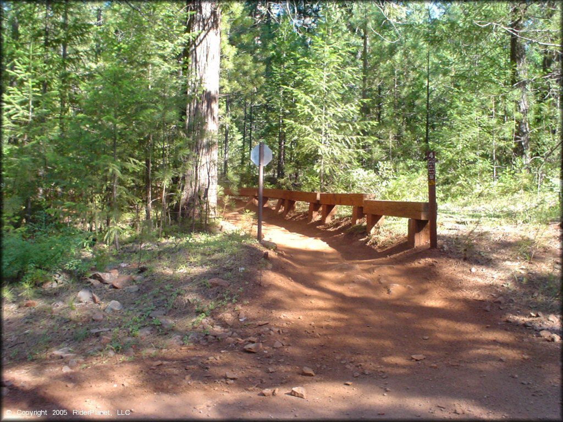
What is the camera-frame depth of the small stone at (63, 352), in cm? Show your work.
Edge pixels: (50, 355), (74, 353)
True span across the view: about 26.5 cm
Apparent span = sqrt((74 - 50)^2 + (355 - 353)^2) = 24 px
Focal length: about 430 px
Distance = focal length * true span / apparent span = 430 * 26.5 / 24 = 474.8 cm
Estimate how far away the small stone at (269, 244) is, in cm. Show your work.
Edge pixels: (260, 241), (276, 249)
True span across the view: about 36.9 cm
Apparent span = sqrt((276 - 260)^2 + (249 - 241)^2) = 18 px
Distance = focal length * true span / apparent span = 430 * 36.9 / 18 = 881.5 cm
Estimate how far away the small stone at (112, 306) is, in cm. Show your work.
Edge pixels: (105, 308), (122, 306)
True span across the view: about 24.0 cm
Apparent span = sqrt((122 - 105)^2 + (308 - 306)^2) = 17 px
Distance = focal length * true span / apparent span = 430 * 24.0 / 17 = 607.1 cm
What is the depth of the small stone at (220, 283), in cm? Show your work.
Edge pixels: (208, 282), (228, 283)
True span across the view: about 30.8 cm
Apparent span = sqrt((228 - 208)^2 + (283 - 282)^2) = 20 px
Distance = focal length * true span / apparent span = 430 * 30.8 / 20 = 662.2 cm
